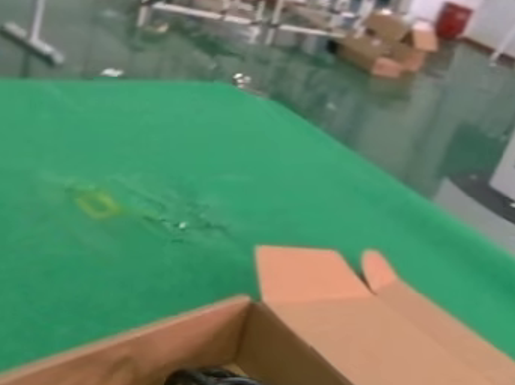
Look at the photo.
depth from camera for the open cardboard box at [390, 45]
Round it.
~523 centimetres
